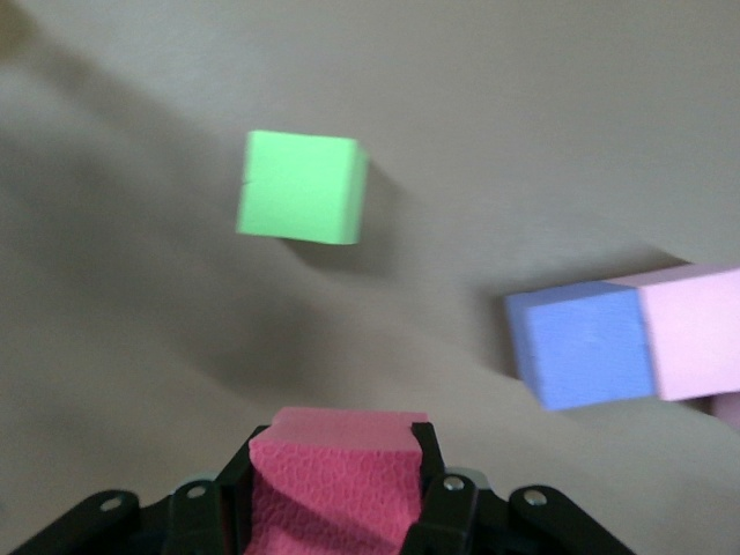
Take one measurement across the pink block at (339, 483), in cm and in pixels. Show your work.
Physical size ≈ 4.7 cm
Edge pixels: (254, 480), (419, 486)
Apparent size = √((419 − 254)² + (486 − 480)²) = 165 px
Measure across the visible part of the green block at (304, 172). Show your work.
Physical size ≈ 5.6 cm
Edge pixels: (297, 238), (309, 136)
Apparent size = √((309 − 297)² + (238 − 136)²) = 103 px
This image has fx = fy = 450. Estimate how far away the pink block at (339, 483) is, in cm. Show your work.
Distance from the camera = focal length × physical size ÷ apparent size = 450 × 4.7 ÷ 165 = 12.8 cm
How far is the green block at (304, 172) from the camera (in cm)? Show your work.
Distance from the camera = focal length × physical size ÷ apparent size = 450 × 5.6 ÷ 103 = 24.5 cm
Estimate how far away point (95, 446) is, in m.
0.338
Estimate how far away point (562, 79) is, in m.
0.281
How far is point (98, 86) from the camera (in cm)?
32.1
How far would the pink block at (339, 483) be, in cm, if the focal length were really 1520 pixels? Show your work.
Distance from the camera = focal length × physical size ÷ apparent size = 1520 × 4.7 ÷ 165 = 43.3 cm
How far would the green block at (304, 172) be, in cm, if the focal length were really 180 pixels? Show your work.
Distance from the camera = focal length × physical size ÷ apparent size = 180 × 5.6 ÷ 103 = 9.8 cm
